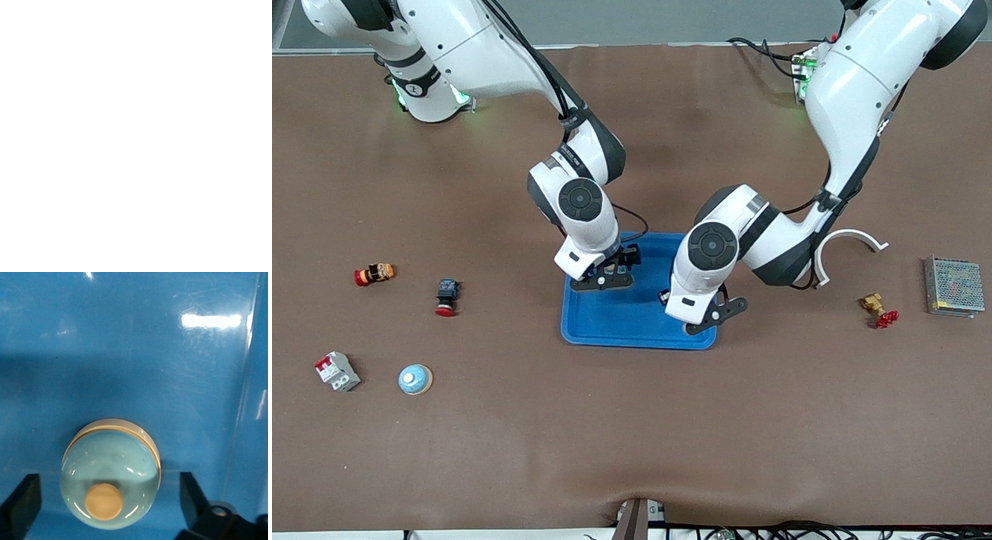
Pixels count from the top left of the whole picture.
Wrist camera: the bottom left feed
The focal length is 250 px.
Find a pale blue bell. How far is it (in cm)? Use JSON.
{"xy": [110, 473], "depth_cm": 13.1}
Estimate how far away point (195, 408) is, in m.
0.159
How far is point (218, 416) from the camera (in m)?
0.158
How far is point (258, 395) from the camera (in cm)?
14.5
